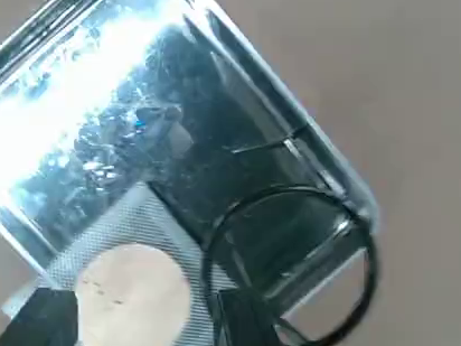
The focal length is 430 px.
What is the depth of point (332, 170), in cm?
31.2
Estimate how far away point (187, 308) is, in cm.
31.0
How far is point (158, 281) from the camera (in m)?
0.30
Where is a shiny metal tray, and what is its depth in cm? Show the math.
Position in the image: (129, 83)
Edges: (32, 265), (266, 64)
Size in the image = √((266 − 32)² + (265 − 64)²) = 308 px
Physical size ≈ 20.8 cm
Depth = focal length × physical size / size in the image = 430 × 20.8 / 308 = 29.0 cm
